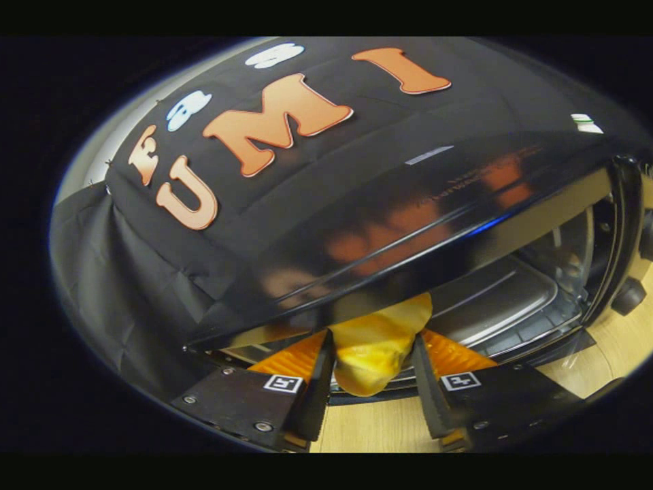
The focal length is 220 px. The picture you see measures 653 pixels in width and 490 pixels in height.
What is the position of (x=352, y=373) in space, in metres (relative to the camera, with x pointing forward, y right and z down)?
(0.099, 0.010, 0.078)

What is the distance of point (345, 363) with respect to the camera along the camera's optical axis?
10.1 cm

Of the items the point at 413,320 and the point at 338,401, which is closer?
the point at 413,320

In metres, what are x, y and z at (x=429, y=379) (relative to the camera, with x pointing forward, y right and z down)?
(0.062, 0.035, 0.058)

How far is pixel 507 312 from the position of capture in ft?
0.350

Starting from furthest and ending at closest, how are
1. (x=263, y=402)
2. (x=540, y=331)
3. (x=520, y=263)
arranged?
1. (x=520, y=263)
2. (x=540, y=331)
3. (x=263, y=402)

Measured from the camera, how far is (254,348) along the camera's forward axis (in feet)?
0.607

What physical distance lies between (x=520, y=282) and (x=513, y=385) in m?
0.106

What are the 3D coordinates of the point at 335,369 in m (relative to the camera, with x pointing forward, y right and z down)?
(0.108, 0.002, 0.080)

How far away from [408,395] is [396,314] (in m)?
0.107

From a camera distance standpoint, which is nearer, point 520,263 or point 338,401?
point 520,263

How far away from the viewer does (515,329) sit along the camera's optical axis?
0.098 meters

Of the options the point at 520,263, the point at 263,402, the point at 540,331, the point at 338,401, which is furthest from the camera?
the point at 338,401

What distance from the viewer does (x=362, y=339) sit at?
0.104m

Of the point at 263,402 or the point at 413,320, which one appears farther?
the point at 413,320

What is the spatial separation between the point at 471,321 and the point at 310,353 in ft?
0.371

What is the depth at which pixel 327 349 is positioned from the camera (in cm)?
10.4

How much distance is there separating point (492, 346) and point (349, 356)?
4.02 inches

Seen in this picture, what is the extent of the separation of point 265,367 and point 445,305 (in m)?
0.139

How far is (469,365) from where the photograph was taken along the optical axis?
0.066m

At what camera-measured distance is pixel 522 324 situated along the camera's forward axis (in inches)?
3.77

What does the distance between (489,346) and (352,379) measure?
9.9cm

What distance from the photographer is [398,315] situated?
10.6 centimetres
